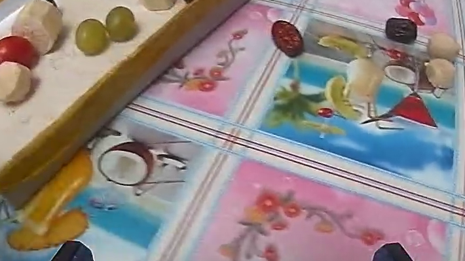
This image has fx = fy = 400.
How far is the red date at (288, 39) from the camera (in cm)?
28.2
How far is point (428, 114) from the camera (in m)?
0.246
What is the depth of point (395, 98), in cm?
25.5
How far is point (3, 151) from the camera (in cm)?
22.6
